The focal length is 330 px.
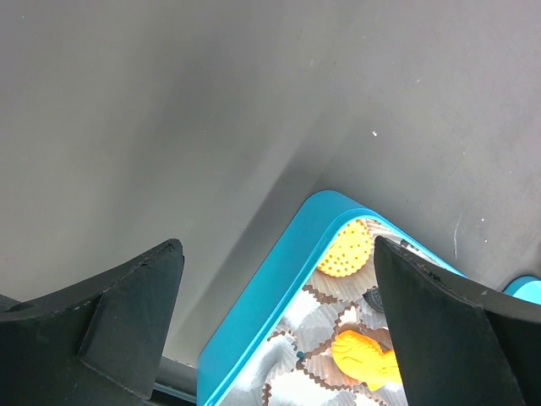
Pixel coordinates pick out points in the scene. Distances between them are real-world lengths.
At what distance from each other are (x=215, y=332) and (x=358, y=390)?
0.124 m

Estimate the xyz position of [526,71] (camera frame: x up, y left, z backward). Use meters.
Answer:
(0.103, -0.196, -0.255)

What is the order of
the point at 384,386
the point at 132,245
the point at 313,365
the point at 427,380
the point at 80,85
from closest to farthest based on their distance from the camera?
1. the point at 427,380
2. the point at 80,85
3. the point at 132,245
4. the point at 313,365
5. the point at 384,386

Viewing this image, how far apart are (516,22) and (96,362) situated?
0.325 metres

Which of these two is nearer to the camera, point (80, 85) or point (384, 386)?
point (80, 85)

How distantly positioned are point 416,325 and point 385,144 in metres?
0.169

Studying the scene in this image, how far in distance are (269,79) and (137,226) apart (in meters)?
0.131

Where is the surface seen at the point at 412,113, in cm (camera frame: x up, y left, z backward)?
(6.6, -10.2, -24.3)

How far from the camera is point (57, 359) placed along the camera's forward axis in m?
0.066

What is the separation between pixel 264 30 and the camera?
20.7 centimetres

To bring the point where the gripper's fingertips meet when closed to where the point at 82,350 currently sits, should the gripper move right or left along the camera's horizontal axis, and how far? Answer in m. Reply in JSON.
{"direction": "left", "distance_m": 0.044}

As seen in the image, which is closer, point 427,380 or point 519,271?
point 427,380

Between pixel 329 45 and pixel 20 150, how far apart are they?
20.3 cm

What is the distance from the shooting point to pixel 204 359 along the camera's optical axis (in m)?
0.245

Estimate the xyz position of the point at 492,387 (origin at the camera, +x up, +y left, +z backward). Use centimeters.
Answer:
(-3.8, -4.5, -6.8)

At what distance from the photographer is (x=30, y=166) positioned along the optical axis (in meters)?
0.198

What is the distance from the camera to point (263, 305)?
21.2cm

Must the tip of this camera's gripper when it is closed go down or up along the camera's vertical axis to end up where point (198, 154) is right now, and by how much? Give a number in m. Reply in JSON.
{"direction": "up", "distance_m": 0.052}

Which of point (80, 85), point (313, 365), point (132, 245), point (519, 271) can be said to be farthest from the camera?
point (519, 271)

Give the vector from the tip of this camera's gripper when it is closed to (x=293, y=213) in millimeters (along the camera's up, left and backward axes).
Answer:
(12, -13, -93)

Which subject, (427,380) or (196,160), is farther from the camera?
(196,160)

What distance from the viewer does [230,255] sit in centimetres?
24.0

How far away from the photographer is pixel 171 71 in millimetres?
202

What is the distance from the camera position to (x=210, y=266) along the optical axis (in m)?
0.238

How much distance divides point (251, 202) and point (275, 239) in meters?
0.034

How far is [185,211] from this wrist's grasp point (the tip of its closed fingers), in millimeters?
98

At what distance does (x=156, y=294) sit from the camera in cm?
11.7
